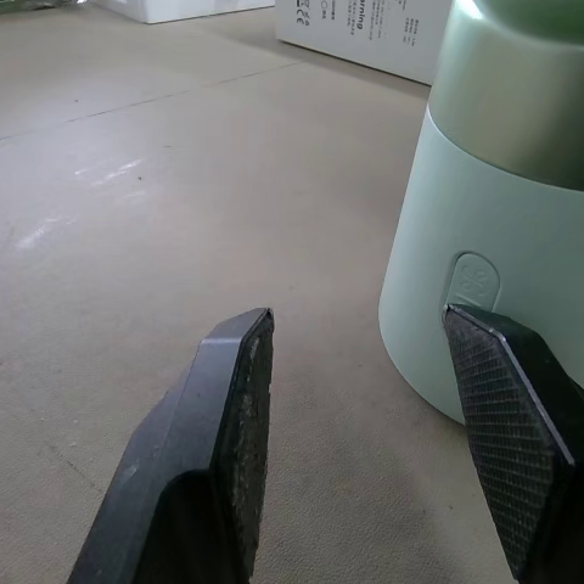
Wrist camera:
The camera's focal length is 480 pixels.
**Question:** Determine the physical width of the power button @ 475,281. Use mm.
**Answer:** ~10 mm.

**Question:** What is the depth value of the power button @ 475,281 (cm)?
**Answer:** ~10.0 cm.

